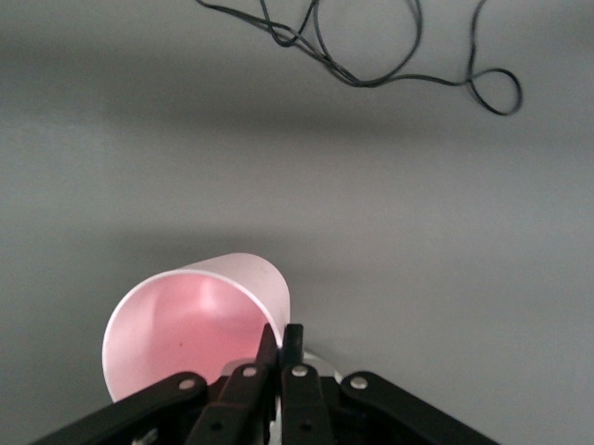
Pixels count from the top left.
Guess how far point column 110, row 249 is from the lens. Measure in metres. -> About 0.467 m.
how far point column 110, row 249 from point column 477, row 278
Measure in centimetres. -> About 48.6 cm.
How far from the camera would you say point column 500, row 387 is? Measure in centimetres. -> About 50.2 cm.
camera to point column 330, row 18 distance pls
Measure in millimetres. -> About 429 mm.
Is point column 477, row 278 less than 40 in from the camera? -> Yep.
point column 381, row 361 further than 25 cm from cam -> Yep.
